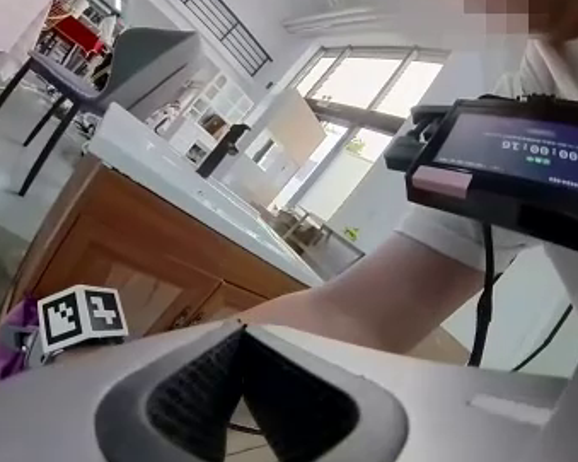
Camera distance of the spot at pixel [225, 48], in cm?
That's 580.8 cm.
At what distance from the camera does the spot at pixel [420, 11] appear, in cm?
Somewhere near 364.2 cm.
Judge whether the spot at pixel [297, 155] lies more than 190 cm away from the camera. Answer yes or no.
yes
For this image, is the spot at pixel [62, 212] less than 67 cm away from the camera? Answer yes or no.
yes
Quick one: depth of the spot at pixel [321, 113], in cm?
The depth is 496.0 cm.
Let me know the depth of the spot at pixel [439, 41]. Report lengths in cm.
388.1 cm from the camera.
